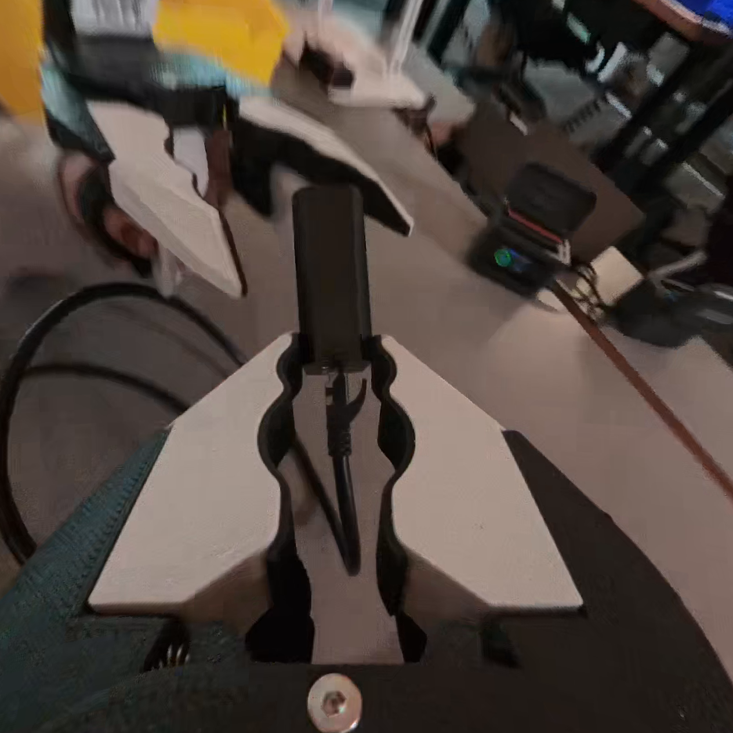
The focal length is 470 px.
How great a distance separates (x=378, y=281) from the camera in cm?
39.0

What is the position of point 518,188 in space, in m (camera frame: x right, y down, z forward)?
(0.137, -0.163, 0.442)

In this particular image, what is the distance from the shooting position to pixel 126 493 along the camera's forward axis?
0.255 feet

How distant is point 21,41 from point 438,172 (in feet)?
1.280

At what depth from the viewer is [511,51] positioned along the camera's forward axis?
227.5 cm

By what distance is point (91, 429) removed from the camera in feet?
0.765

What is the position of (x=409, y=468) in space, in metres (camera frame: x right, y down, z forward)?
(0.007, 0.019, 0.086)

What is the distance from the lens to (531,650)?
0.059m

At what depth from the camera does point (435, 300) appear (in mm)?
407

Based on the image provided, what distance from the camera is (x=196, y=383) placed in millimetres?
272

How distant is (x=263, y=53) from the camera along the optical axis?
353mm

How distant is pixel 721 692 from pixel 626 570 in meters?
0.016

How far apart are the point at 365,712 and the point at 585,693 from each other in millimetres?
26

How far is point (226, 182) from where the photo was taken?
24.0cm

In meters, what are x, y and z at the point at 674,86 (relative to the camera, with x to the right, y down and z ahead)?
(1.053, -0.964, 1.715)

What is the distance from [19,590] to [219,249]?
10.8cm
